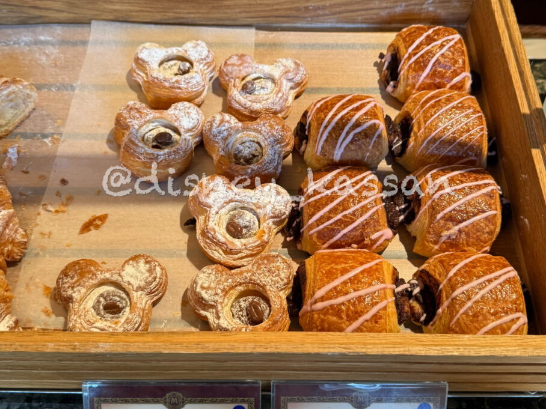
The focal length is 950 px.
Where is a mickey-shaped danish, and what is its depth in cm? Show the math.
Location: (110, 294)
Edge pixels: (56, 300), (166, 287)
Size in the image = sqrt((166 - 56)^2 + (300 - 287)^2) = 111 px
Physical size: about 7.5 cm
Distance from the camera = focal length * physical size / size in the image = 950 * 7.5 / 111 = 64.2 cm
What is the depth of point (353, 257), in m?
0.634
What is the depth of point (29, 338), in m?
0.559
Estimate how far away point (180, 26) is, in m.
0.804
